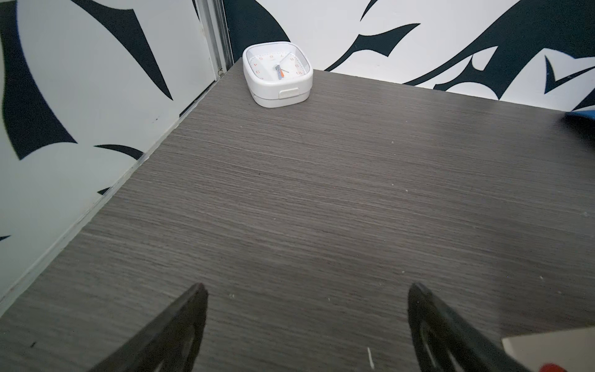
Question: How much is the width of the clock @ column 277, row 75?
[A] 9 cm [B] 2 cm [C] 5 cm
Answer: A

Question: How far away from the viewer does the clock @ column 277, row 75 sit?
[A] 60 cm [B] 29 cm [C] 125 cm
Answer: B

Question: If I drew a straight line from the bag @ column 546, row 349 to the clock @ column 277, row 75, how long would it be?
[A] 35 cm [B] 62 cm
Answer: A

